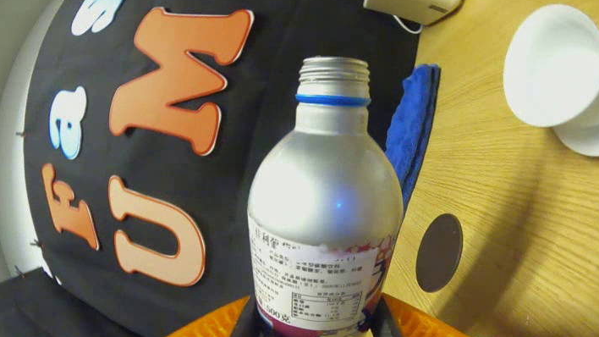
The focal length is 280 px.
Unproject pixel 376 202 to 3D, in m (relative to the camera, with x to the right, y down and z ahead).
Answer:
(0.025, 0.012, 0.084)

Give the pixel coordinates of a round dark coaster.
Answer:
[439, 252]

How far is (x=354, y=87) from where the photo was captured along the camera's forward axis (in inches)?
3.43

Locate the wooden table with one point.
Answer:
(555, 234)

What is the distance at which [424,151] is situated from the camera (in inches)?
13.65

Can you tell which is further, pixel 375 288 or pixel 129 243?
pixel 129 243

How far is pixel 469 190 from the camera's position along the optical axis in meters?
0.22

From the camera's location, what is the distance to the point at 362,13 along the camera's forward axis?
0.51 meters

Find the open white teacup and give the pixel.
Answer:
(555, 78)

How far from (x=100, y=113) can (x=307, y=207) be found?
0.69 metres

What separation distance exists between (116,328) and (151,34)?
1022 millimetres

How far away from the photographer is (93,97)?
0.52 metres

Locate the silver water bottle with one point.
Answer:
[324,218]

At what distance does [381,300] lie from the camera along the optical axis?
11.8 centimetres

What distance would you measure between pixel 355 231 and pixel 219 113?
0.47 meters

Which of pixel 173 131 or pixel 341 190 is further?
pixel 173 131

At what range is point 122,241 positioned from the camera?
55.0 centimetres

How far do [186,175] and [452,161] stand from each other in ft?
1.52

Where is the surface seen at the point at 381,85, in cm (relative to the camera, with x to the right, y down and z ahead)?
(16.2, -19.2, 50.1)

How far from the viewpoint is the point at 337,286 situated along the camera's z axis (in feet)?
0.28

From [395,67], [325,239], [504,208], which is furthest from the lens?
[395,67]
